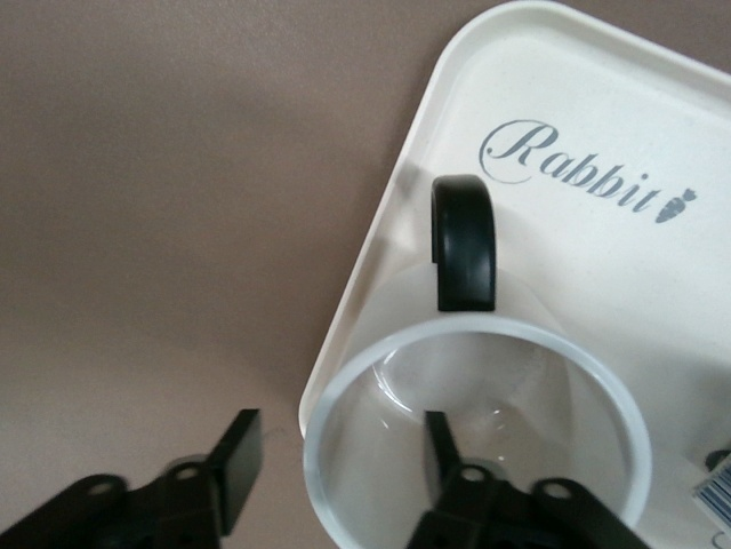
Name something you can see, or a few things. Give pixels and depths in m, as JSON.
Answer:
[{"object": "tray", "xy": [548, 92], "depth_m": 0.167}]

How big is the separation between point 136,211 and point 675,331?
246mm

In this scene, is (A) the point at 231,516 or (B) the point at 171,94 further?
(B) the point at 171,94

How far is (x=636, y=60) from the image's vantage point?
162 mm

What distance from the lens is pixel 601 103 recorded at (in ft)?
0.546

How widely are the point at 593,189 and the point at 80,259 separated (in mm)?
234

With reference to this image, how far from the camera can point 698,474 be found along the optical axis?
0.208 meters

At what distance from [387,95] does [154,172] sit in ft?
0.356

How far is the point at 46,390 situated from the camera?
23.7 cm

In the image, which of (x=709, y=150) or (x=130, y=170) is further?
(x=130, y=170)

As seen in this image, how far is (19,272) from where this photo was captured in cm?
21.9

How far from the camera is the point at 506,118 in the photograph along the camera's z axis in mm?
171

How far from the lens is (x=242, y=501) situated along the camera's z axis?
5.51 inches

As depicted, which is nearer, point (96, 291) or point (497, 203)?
point (497, 203)

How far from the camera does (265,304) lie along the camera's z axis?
0.210 m

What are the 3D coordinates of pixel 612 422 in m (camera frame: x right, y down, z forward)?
(0.070, 0.041, 0.125)

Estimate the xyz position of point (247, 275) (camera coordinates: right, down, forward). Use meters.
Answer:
(-0.057, -0.002, 0.207)
